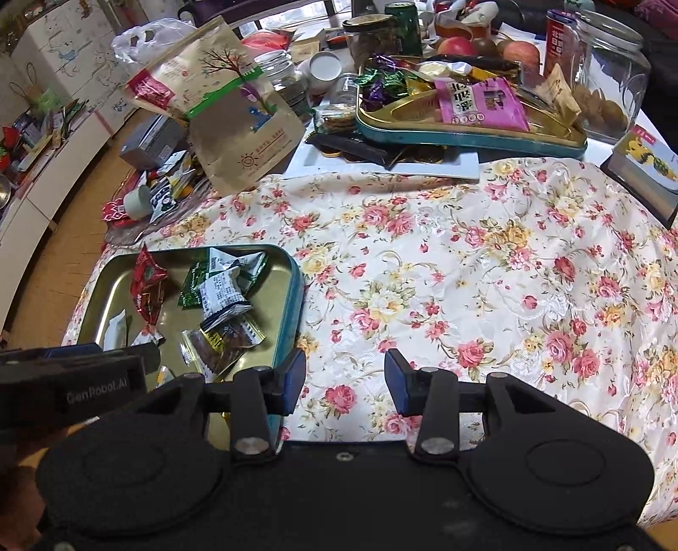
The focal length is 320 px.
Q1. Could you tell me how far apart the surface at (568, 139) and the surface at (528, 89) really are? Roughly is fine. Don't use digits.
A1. Eight centimetres.

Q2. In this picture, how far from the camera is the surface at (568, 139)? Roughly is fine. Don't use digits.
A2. Twenty-eight centimetres.

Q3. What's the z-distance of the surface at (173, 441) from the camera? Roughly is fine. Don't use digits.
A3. Five centimetres.

